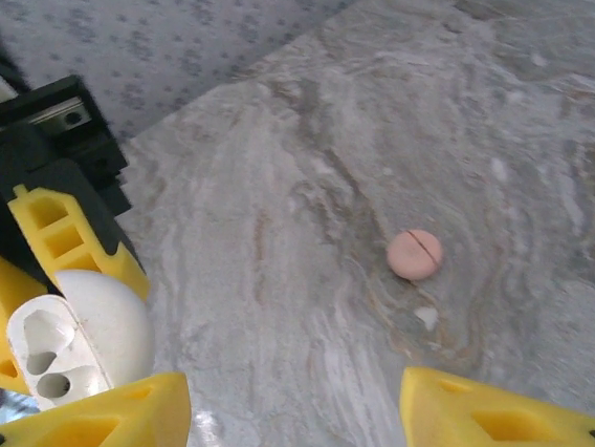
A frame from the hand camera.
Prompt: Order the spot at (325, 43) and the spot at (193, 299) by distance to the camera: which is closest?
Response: The spot at (193, 299).

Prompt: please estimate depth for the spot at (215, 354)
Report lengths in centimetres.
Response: 39.9 cm.

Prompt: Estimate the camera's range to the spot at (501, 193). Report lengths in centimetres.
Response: 40.7 cm.

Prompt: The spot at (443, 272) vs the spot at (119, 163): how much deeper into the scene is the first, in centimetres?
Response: 19.2 cm.

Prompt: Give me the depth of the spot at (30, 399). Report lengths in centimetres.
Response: 43.3 cm.

